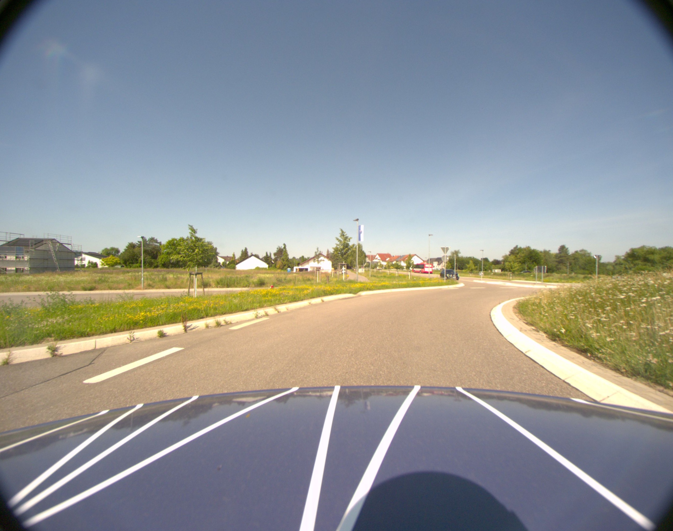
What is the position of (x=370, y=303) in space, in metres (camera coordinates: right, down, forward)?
(1.57, 1.66, 11.19)

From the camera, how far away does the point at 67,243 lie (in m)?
59.9

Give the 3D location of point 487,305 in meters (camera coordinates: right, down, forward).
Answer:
(6.55, 1.65, 10.35)

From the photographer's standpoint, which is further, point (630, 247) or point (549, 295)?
point (630, 247)

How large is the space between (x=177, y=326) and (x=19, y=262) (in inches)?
3197

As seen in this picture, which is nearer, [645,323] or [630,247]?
[645,323]

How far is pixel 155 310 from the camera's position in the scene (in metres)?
6.63

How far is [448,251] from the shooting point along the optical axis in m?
21.9

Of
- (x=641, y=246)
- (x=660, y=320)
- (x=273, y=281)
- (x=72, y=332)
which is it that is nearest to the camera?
(x=660, y=320)

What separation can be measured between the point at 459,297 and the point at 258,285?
1888cm

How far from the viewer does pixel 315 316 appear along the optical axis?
8412 millimetres

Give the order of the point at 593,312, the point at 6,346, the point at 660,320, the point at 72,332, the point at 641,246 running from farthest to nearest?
the point at 641,246
the point at 593,312
the point at 72,332
the point at 6,346
the point at 660,320

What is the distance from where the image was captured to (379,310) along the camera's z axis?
9276 mm

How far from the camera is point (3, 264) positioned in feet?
171

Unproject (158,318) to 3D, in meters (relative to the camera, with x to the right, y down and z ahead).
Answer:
(-4.71, 1.33, 6.20)

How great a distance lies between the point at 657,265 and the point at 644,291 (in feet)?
367

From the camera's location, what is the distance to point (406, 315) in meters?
8.26

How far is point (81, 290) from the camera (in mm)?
21485

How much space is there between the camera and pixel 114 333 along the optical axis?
536 centimetres

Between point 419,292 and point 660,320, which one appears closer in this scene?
point 660,320

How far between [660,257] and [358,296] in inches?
4411

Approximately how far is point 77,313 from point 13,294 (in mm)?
23086

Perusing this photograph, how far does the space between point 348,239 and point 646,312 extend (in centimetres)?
1615
